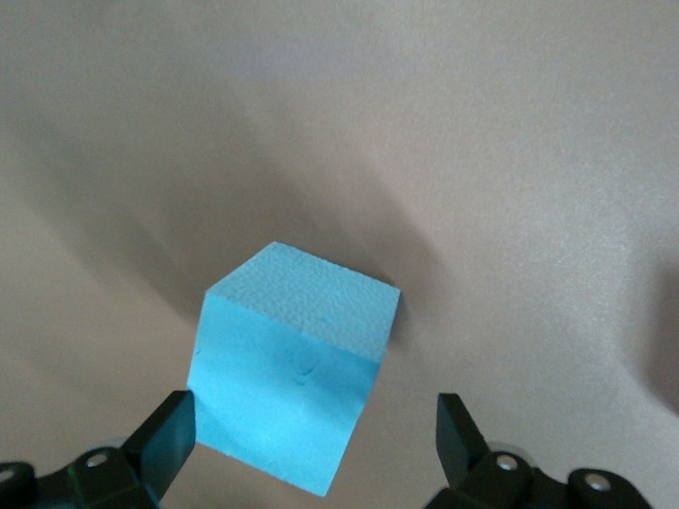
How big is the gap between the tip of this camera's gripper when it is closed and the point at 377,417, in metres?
0.047

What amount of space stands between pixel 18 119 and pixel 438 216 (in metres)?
0.186

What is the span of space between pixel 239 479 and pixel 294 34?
0.735ft

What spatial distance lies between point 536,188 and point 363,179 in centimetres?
6.6

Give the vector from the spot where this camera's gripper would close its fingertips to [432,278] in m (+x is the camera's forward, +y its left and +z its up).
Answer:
(0.008, -0.048, 0.054)

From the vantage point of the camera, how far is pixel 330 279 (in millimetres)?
162

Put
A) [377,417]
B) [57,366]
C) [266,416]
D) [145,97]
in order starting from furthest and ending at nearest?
[57,366] → [377,417] → [145,97] → [266,416]

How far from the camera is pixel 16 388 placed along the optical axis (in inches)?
9.15

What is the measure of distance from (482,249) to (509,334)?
0.041 meters

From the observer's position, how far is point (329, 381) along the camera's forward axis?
0.414ft

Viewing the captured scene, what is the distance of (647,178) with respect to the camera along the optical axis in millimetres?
148

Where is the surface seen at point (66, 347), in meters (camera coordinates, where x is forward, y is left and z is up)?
(0.217, 0.147, -0.047)

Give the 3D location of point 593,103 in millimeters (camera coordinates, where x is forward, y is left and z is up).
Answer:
(143, -88, 55)

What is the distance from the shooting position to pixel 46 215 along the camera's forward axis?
192 millimetres

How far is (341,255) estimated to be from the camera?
176 mm

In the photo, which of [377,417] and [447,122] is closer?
[447,122]

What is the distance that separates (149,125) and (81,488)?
13.5cm

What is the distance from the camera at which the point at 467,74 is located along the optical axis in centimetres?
14.6

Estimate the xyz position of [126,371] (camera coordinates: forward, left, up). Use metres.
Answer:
(0.216, 0.114, -0.060)

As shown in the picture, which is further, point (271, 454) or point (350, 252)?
point (350, 252)

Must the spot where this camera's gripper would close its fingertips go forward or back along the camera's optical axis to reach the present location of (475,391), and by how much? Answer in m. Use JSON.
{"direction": "forward", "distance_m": 0.023}

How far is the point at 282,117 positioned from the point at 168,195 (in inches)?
2.46

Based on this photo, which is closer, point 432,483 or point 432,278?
point 432,278

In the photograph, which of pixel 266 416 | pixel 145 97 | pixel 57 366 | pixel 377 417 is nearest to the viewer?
pixel 266 416

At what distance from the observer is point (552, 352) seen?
0.175 m

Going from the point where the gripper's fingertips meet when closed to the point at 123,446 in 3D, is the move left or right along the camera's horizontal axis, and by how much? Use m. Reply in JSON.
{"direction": "left", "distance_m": 0.052}

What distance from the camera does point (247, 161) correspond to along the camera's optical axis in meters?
0.169
